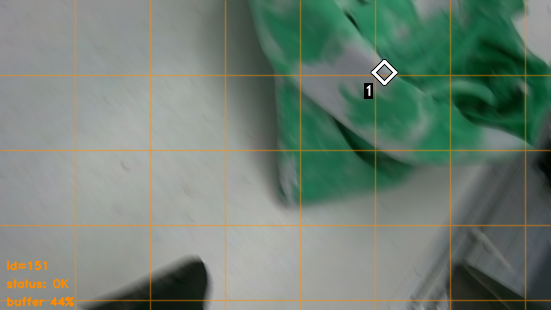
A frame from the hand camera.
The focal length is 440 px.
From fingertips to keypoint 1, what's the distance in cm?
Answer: 16.4 cm
